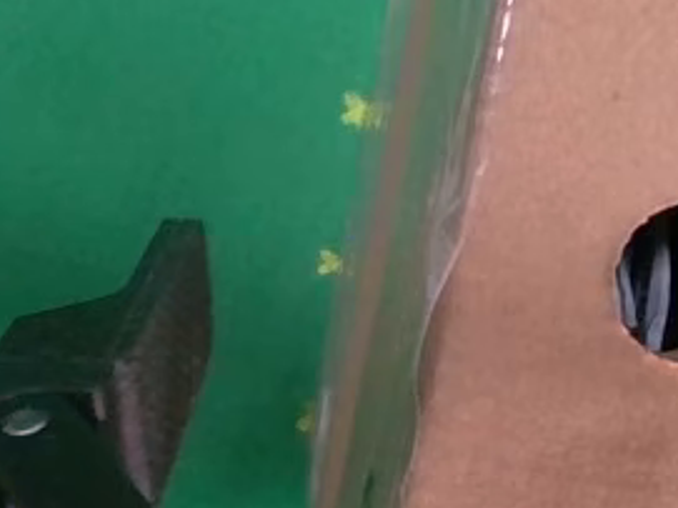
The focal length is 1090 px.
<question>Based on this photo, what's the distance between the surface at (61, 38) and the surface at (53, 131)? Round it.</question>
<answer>About 3 cm.</answer>
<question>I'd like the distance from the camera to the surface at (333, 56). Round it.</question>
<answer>That's 38 cm.</answer>
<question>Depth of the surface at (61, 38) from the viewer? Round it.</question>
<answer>Approximately 39 cm.</answer>
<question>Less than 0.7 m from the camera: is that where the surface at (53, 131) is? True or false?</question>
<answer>True.</answer>
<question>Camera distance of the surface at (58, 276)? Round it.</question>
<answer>Roughly 39 cm from the viewpoint.</answer>
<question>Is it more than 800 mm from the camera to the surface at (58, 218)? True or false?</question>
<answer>False.</answer>
